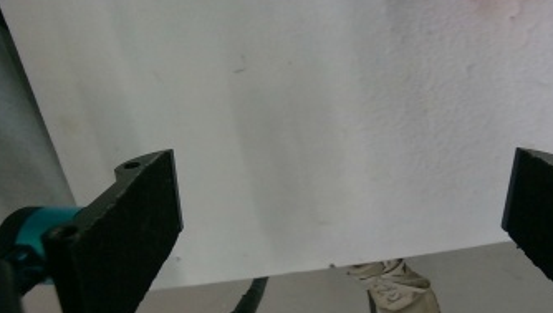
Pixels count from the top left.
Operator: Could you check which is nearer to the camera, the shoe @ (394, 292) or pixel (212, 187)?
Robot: pixel (212, 187)
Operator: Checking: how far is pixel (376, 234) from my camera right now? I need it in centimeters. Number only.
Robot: 17
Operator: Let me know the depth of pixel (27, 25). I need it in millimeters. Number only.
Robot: 160
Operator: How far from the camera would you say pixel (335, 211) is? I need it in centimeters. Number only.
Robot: 17
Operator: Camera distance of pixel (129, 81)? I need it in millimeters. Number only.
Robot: 163
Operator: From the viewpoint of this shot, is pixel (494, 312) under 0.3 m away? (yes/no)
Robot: No
